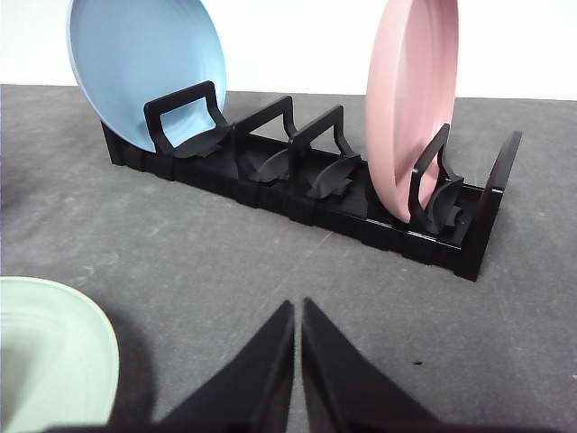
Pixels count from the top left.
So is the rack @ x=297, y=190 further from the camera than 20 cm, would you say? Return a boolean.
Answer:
true
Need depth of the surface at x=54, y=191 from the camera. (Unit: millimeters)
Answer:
Roughly 417 mm from the viewpoint.
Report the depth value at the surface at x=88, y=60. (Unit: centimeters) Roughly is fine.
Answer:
It's roughly 39 cm from the lens.
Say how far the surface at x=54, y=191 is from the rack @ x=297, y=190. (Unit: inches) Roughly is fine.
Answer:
Best guess: 10 in.
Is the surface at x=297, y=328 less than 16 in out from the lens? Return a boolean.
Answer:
true
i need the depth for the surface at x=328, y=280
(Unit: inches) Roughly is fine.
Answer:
About 12 in.
